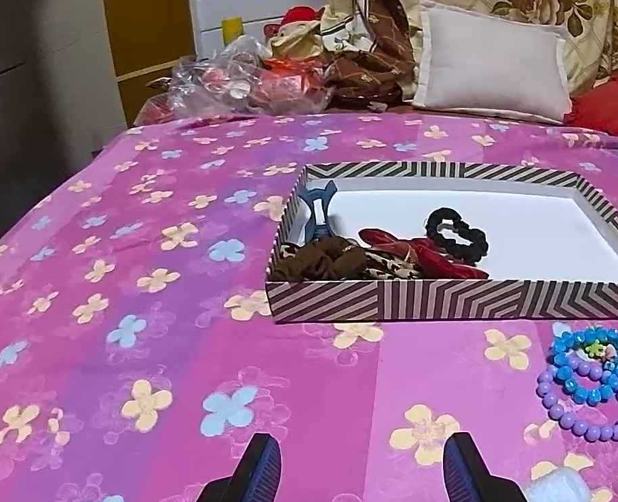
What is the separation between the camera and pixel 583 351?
24.4 cm

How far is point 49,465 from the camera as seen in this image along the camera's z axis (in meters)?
0.22

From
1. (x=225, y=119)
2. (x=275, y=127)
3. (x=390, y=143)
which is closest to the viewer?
(x=390, y=143)

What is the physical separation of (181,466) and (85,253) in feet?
1.11

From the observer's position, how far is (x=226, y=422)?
0.24m

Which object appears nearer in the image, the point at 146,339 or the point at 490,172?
the point at 146,339

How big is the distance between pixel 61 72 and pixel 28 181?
53.7 centimetres

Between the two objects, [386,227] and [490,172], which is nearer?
[386,227]

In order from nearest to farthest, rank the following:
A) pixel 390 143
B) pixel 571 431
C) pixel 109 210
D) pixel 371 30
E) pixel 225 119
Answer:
1. pixel 571 431
2. pixel 109 210
3. pixel 390 143
4. pixel 225 119
5. pixel 371 30

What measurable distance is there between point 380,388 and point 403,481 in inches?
2.59

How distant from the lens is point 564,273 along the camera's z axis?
31.9cm

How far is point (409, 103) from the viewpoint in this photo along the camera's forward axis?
991mm

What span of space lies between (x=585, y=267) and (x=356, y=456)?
27.7cm

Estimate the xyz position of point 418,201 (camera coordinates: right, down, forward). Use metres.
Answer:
(0.118, -0.056, 0.445)

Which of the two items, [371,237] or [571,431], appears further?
[371,237]

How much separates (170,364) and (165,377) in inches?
0.49

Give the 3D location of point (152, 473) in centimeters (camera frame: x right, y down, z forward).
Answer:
(-9.8, 12.6, 21.1)

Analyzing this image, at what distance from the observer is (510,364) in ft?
0.81

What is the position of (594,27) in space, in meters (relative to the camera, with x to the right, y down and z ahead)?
(0.736, -0.677, 0.839)

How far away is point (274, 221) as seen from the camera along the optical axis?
0.45 meters

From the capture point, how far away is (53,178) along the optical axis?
1278 millimetres

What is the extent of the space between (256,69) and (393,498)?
1.05 metres

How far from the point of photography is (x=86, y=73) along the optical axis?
1361 millimetres
